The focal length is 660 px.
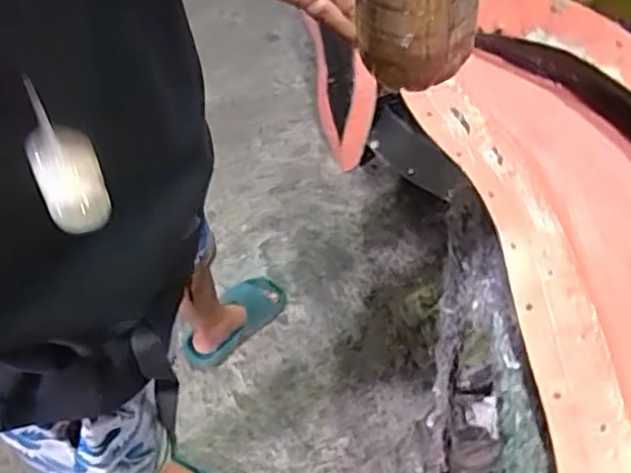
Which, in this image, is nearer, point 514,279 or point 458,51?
point 458,51

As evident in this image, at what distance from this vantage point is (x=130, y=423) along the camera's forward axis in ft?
2.121

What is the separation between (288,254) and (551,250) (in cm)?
98.0

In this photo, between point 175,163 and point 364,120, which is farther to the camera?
point 364,120

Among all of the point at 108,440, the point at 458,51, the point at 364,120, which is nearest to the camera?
the point at 458,51

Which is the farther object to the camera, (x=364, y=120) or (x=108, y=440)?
(x=364, y=120)

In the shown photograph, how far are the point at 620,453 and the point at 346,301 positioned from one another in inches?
40.27

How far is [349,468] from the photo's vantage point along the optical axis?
1.354 metres

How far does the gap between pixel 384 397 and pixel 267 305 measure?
34.3cm

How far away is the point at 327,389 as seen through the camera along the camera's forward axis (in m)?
1.459

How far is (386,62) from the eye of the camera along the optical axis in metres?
0.440

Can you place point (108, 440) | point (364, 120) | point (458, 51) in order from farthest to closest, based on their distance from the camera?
point (364, 120)
point (108, 440)
point (458, 51)

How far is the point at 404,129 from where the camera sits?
168.5 cm

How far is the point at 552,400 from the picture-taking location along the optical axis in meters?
0.611

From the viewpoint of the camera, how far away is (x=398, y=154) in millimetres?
1704

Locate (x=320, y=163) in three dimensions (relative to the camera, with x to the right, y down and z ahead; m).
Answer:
(0.010, -0.192, 1.824)

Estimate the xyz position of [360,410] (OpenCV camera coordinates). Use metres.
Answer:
(0.100, 0.394, 1.436)

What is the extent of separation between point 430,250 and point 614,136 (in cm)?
87.4

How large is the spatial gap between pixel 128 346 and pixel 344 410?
3.198 feet

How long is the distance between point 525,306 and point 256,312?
915mm

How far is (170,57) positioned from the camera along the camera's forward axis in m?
0.409

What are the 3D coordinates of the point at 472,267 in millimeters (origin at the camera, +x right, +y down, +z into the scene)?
(183, 39, 768)

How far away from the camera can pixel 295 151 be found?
183.3 cm
